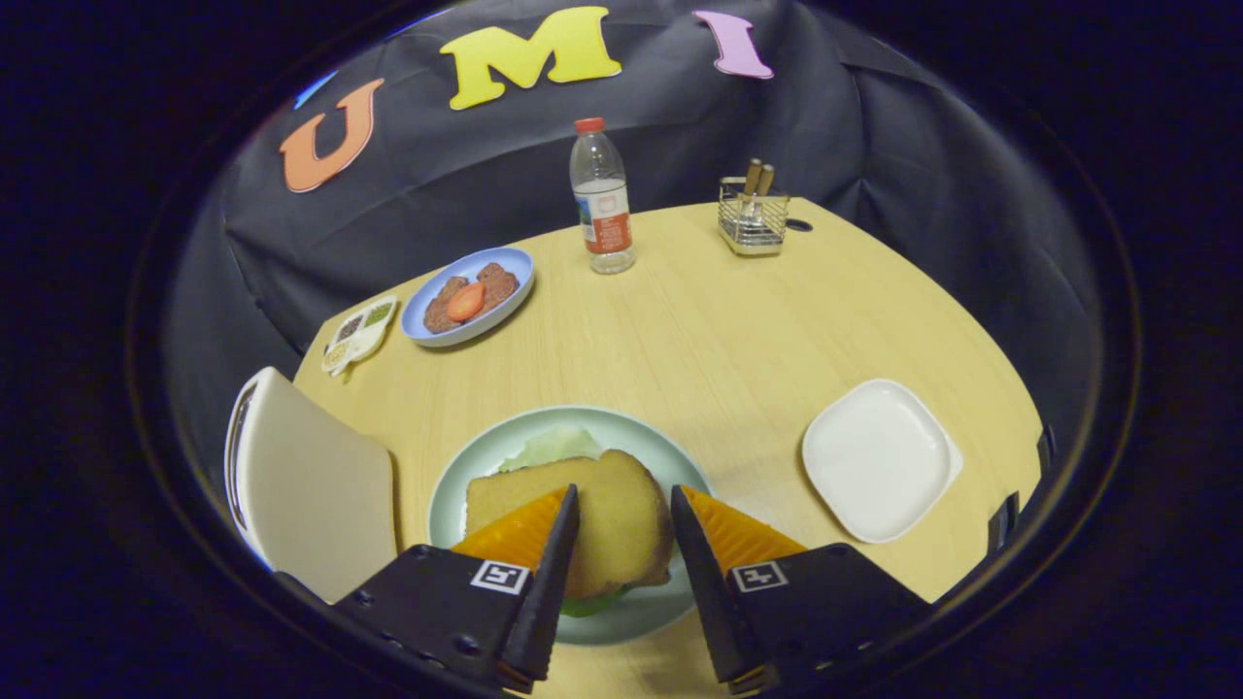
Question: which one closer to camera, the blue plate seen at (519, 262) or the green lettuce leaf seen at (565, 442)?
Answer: green lettuce leaf

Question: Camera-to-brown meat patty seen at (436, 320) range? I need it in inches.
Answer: 14.1

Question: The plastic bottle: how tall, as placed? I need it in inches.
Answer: 8.9

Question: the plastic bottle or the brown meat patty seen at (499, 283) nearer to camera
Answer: plastic bottle

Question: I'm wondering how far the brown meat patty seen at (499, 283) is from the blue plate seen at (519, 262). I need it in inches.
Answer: 2.2

